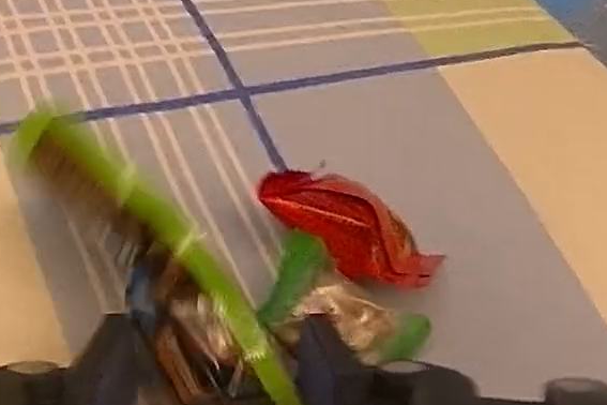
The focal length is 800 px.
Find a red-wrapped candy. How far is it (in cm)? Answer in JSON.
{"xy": [368, 241], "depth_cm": 19.4}
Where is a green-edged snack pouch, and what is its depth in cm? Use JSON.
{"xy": [238, 396], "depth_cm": 14.6}
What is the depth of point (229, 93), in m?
0.237
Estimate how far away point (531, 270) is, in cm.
22.1
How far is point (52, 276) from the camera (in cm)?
18.2
